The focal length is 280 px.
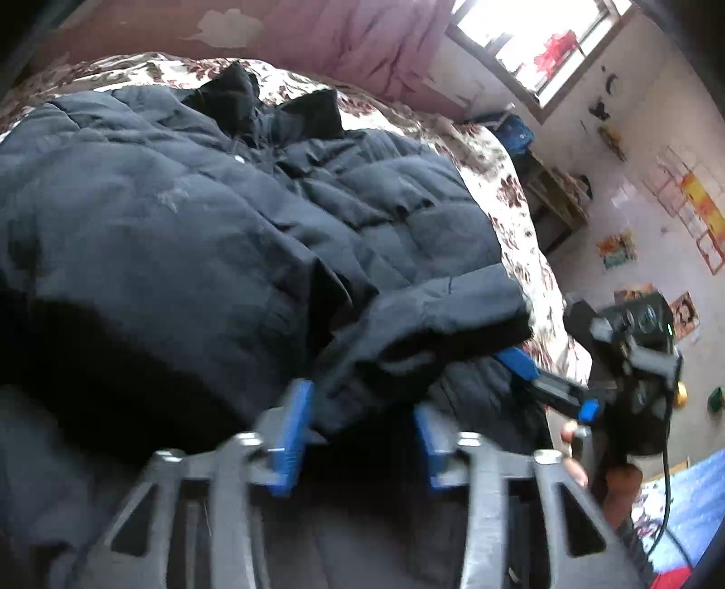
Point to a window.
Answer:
(543,45)

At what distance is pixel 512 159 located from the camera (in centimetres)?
95.1

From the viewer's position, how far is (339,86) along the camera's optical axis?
0.713 metres

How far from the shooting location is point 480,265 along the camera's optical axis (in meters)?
0.240

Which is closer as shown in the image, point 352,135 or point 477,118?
point 352,135

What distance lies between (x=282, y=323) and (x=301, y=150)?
0.273m

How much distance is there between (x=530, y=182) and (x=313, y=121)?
1.223 metres

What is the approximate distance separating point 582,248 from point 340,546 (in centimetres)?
239.2

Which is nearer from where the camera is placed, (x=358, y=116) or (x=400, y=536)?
(x=400, y=536)

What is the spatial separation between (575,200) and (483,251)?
1.899 m

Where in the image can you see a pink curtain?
(362, 41)

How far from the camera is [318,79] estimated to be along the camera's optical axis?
68.1cm

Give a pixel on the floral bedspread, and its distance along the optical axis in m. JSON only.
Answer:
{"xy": [512, 194], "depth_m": 0.846}

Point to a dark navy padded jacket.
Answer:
(190, 217)

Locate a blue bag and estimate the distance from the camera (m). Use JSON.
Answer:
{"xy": [517, 132], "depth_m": 0.927}

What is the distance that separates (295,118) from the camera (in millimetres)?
299

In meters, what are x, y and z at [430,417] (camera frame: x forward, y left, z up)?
(0.089, -0.025, -0.035)

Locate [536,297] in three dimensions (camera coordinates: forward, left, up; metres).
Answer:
(0.490, -0.368, 0.035)

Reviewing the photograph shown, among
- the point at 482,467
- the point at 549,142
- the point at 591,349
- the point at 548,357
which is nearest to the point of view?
the point at 482,467

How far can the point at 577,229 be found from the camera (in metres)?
1.604

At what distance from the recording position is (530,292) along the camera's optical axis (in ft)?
1.612

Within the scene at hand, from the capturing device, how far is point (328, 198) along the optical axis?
24.1cm
